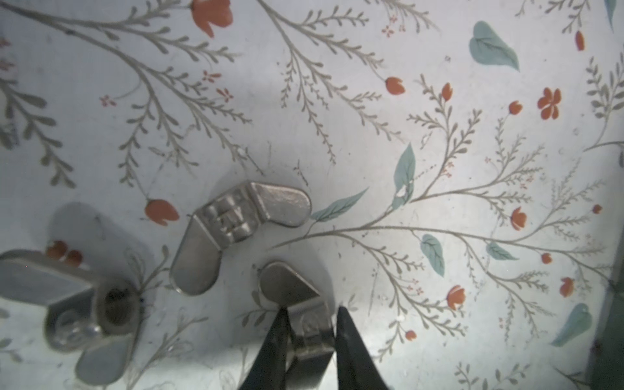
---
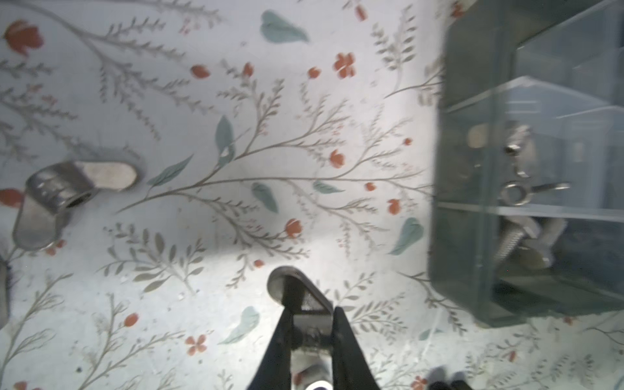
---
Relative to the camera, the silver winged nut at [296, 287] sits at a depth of 9.2 cm.
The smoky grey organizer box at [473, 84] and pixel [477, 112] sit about 1.9 cm from each other.
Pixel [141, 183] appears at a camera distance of 12.4 cm.
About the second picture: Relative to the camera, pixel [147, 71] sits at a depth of 12.2 cm.
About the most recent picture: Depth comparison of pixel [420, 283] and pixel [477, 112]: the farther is pixel [420, 283].
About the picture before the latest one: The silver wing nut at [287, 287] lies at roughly 9.2 cm from the camera.
